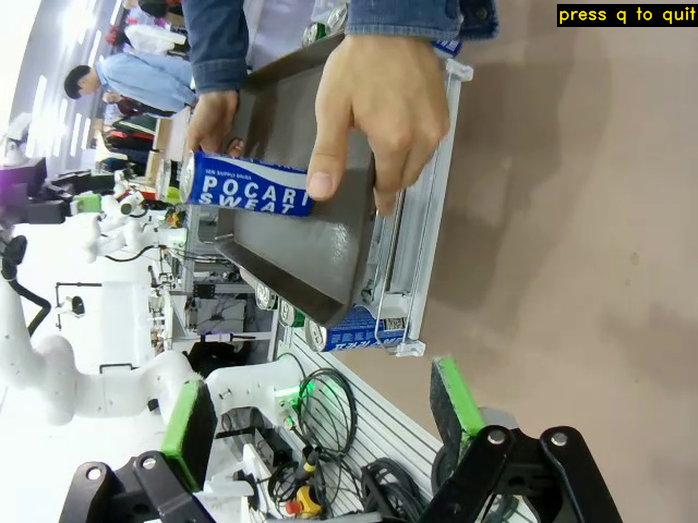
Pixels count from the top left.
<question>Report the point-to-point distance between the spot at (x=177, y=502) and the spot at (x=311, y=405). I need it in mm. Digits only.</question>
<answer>996</answer>
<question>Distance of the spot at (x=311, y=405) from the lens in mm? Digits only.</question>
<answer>1026</answer>
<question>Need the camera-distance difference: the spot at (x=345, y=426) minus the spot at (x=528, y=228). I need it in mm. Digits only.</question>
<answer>517</answer>
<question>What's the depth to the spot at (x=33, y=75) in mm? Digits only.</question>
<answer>3382</answer>
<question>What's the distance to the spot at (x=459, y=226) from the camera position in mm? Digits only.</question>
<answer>469</answer>
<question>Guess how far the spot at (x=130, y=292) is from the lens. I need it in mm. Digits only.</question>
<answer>2411</answer>
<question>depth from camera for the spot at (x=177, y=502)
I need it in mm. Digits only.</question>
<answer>81</answer>
